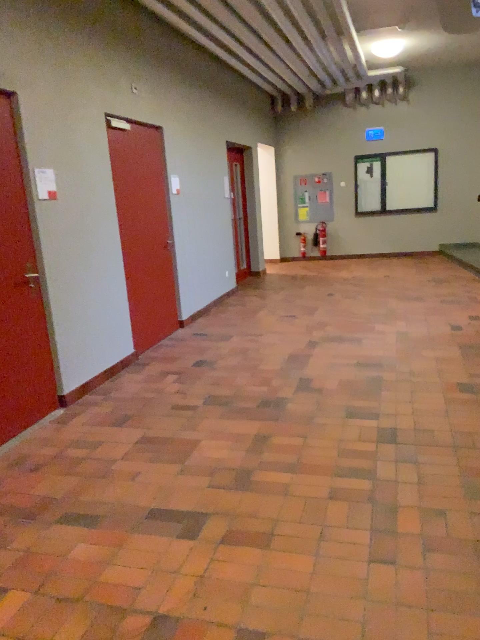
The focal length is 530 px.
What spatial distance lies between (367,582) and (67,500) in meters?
1.48

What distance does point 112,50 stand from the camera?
4.66m

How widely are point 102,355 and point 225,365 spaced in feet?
3.41

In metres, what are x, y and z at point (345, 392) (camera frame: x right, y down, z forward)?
(0.75, 0.56, 3.75)

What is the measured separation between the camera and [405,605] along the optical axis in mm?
1825

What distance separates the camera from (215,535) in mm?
2264

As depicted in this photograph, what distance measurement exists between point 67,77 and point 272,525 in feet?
11.5

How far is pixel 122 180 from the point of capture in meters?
4.87

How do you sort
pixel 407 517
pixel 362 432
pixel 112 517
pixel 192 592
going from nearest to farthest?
pixel 192 592 < pixel 407 517 < pixel 112 517 < pixel 362 432

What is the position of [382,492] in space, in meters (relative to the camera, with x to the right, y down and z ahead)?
(0.67, 0.84, 2.49)

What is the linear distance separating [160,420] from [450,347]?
2575 millimetres

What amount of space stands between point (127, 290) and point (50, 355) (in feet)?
4.45

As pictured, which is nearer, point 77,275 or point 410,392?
point 410,392

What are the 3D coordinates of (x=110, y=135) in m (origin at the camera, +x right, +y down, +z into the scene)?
(-1.12, -1.55, 4.62)

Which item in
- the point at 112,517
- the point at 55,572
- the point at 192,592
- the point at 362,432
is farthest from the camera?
the point at 362,432

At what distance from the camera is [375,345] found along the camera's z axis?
4.75 metres

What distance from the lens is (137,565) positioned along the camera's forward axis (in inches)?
83.0

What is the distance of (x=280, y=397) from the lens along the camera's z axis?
3.75m

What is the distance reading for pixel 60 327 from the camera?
3883mm

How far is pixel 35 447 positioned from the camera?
3.21m

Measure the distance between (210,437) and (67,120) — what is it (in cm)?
261

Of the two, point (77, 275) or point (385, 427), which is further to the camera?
point (77, 275)

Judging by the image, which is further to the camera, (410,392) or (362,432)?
(410,392)
